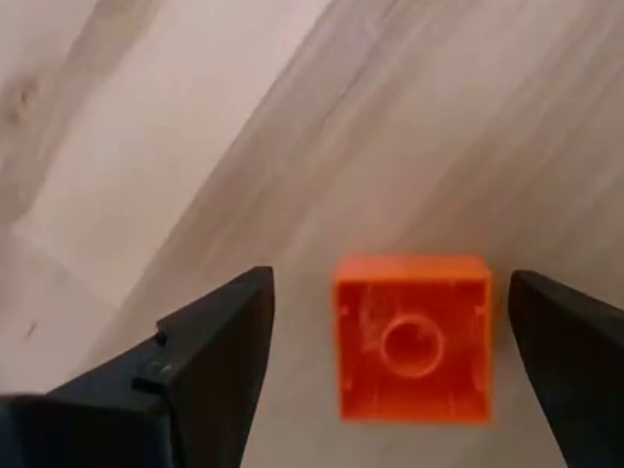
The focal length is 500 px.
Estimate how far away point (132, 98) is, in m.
0.127
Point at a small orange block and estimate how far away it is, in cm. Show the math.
Position in the image: (409, 299)
Edge pixels: (337, 339), (490, 339)
Apparent size = 490 - 337 = 153 px
True size ≈ 3.2 cm
Depth = focal length * true size / apparent size = 500 * 3.2 / 153 = 10.5 cm
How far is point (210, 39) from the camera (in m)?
0.123
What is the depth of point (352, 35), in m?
0.119
